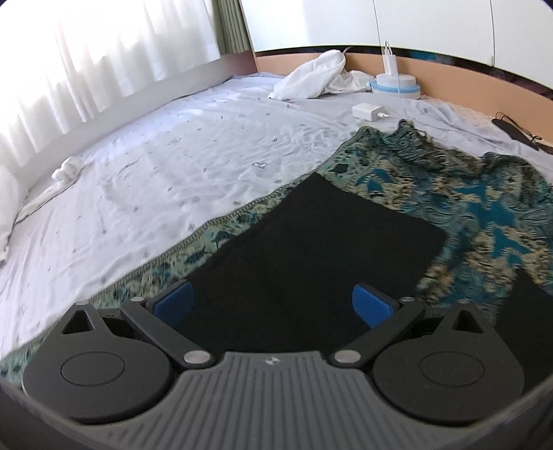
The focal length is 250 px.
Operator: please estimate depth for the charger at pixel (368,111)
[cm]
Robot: 48.7
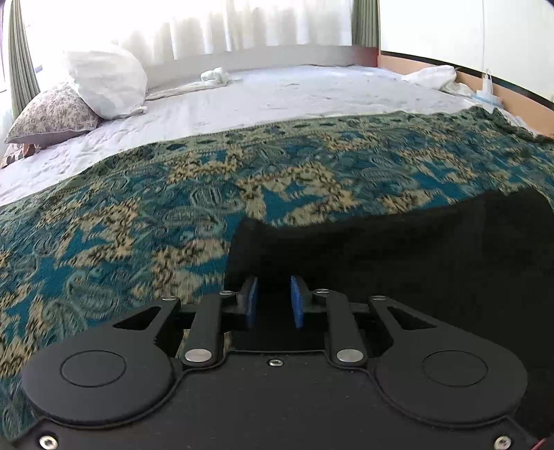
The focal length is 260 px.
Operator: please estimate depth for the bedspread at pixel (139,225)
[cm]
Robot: 24.4
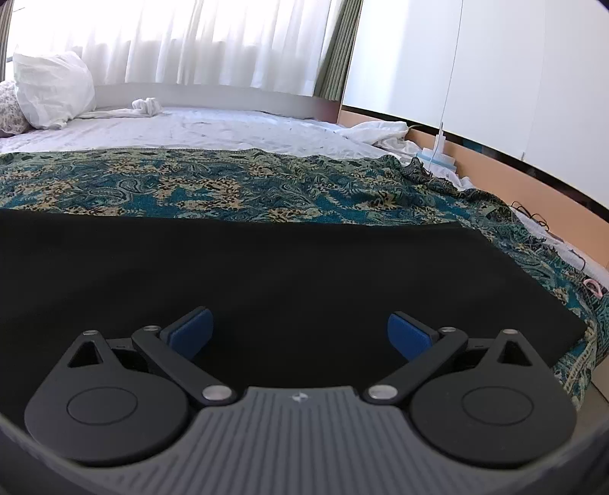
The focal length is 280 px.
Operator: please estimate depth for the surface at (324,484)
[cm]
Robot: 3.2
